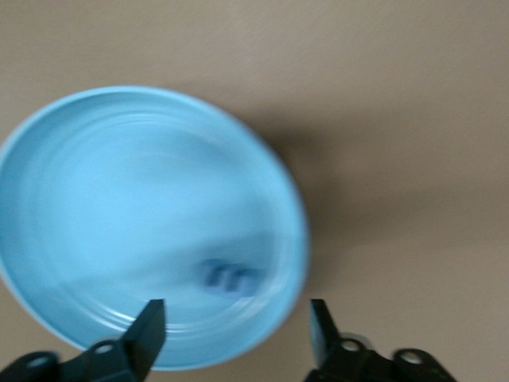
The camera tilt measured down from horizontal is 72°.
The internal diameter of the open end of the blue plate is 18.5 centimetres.
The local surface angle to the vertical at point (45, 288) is 54°.
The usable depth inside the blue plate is 2.1 centimetres.
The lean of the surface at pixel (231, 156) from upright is 63°.
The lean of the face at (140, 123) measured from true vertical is 70°.
